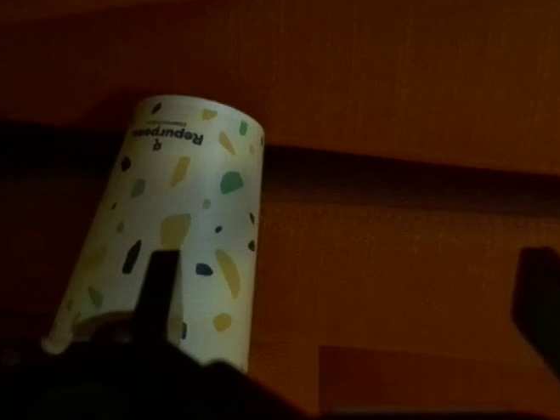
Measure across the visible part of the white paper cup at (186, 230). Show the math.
Actual size ≈ 6.6 cm
Endpoints: (93, 222), (256, 237)
Apparent size = √((256 - 93)² + (237 - 222)²) = 164 px
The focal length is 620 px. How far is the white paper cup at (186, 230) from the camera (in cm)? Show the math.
Depth = focal length · actual size / apparent size = 620 · 6.6 / 164 = 25.0 cm
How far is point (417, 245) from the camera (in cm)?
28.7
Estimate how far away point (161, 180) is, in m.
0.245
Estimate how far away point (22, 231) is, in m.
0.343
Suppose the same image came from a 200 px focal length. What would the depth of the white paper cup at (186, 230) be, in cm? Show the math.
Depth = focal length · actual size / apparent size = 200 · 6.6 / 164 = 8.0 cm
